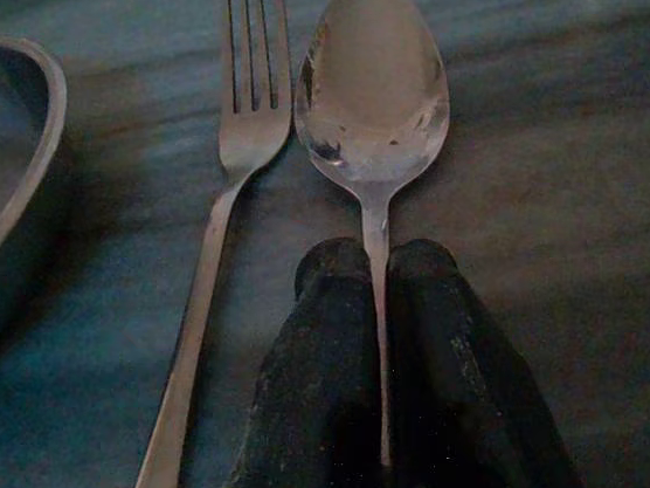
how far away is the surface at (188, 131) from the camera in this shot
Tell me briefly.
Answer: Roughly 13.7 centimeters from the viewpoint.
What's farther from the viewpoint: the surface at (275, 364) or the surface at (509, 164)? Tell me briefly.
Answer: The surface at (509, 164).
How far is the surface at (400, 5) from me, looking through this camera? Tell me briefly.
Answer: 12.4 centimeters.
How much distance lies between the surface at (191, 357) and the spoon at (374, 88), point to point? Tell me briefly.
Answer: Close to 8.0 centimeters.
The spoon at (374, 88) and the surface at (191, 357): which of them is farther from the lens? Answer in a sentence.
Answer: My answer is the spoon at (374, 88).
Need depth of the surface at (603, 407) from the camera. Answer in a sentence.
Answer: The camera is 7.8 centimeters from the surface at (603, 407).
